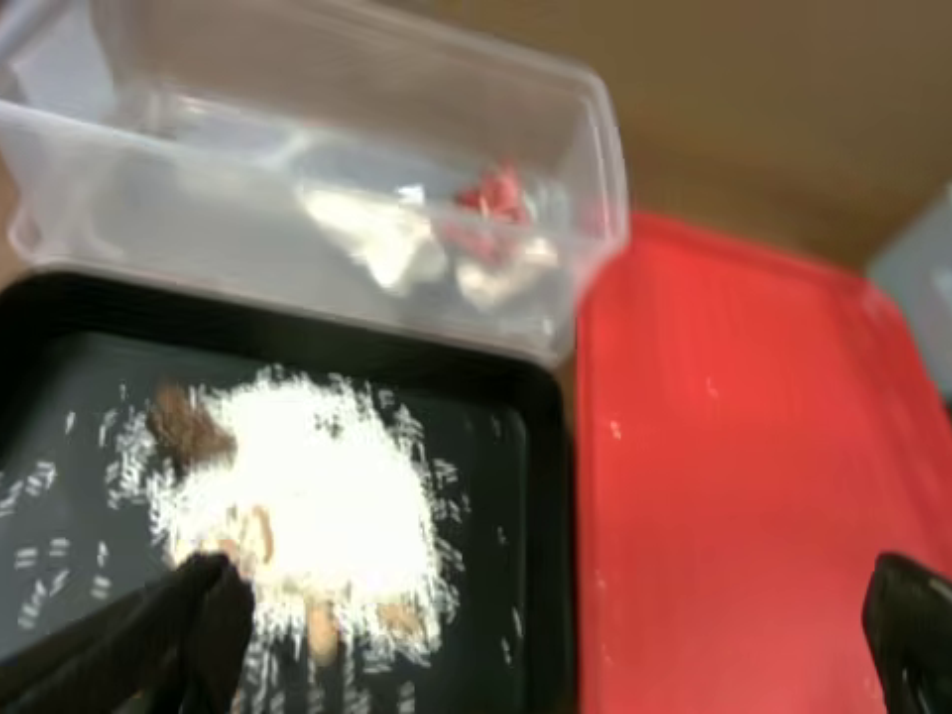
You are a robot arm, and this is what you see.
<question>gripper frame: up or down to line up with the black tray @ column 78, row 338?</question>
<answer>down</answer>
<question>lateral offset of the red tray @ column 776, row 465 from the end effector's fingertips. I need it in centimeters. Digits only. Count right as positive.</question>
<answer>14.1</answer>
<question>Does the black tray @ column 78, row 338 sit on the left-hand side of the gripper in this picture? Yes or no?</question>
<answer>Yes</answer>
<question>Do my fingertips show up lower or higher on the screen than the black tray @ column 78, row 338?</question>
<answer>Lower</answer>
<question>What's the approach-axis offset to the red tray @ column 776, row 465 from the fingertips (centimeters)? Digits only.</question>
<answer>27.5</answer>
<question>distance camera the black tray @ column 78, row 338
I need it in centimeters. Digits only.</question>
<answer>31.9</answer>
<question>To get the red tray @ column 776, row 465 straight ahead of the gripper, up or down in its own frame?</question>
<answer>down</answer>
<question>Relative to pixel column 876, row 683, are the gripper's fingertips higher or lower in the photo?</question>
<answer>Higher</answer>
